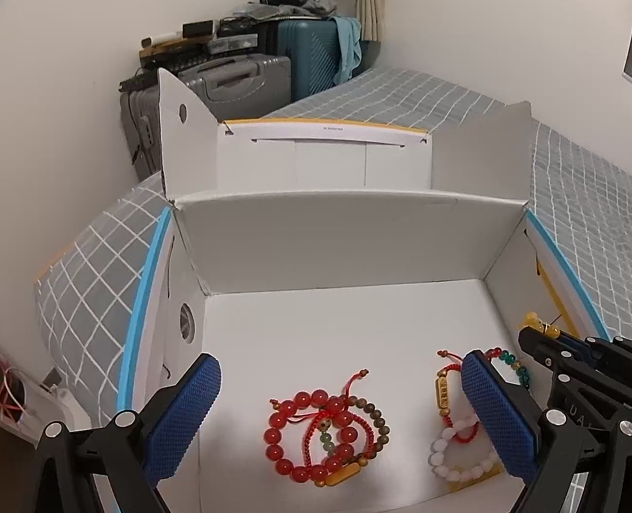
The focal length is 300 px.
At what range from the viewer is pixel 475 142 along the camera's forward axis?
33.6 centimetres

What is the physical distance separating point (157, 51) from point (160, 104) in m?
0.601

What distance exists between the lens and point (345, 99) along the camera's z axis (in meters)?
0.801

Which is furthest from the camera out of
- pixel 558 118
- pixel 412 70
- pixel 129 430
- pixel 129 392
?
pixel 412 70

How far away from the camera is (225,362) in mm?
248

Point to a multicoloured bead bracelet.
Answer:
(513, 365)

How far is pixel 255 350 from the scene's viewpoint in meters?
0.258

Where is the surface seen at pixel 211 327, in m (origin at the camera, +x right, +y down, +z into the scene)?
(-0.102, 0.066, 0.271)

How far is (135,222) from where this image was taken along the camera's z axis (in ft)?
1.175

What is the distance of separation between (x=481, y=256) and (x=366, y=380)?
0.187 metres

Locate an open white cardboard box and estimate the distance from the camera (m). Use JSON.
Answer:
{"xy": [342, 248], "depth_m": 0.268}

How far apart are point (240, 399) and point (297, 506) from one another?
0.334 ft

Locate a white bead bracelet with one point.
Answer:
(459,457)

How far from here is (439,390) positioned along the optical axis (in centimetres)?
23.1

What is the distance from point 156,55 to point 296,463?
33.18 inches

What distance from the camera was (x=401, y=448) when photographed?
20.0 cm

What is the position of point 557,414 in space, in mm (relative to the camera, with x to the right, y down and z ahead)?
(68, 44, 55)

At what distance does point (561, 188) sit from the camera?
58.3 cm

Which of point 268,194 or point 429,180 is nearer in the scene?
point 268,194

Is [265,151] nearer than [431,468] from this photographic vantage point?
No
